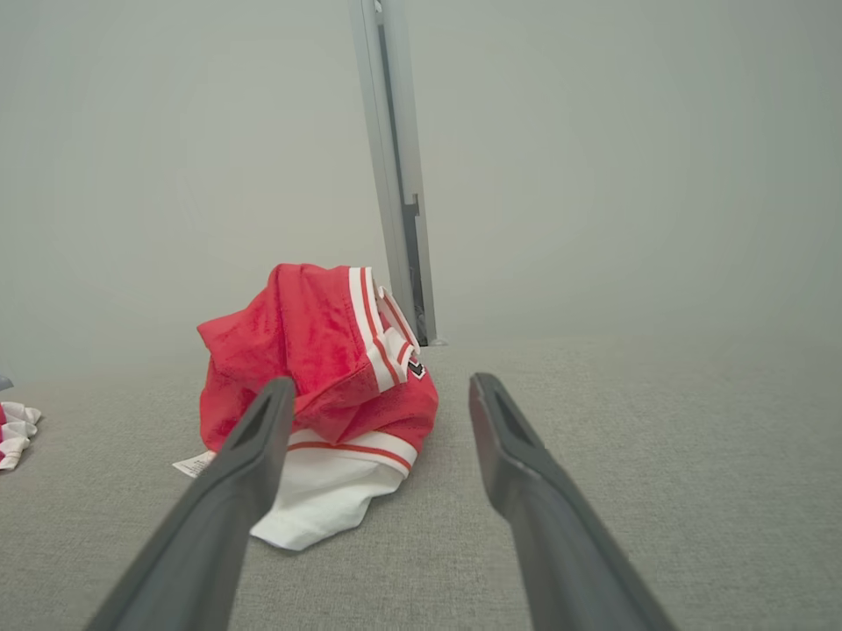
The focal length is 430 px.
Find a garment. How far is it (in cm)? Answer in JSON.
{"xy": [333, 342], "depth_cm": 25.4}
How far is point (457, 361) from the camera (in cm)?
42.8
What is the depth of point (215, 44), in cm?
63.0
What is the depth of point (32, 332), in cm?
91.0
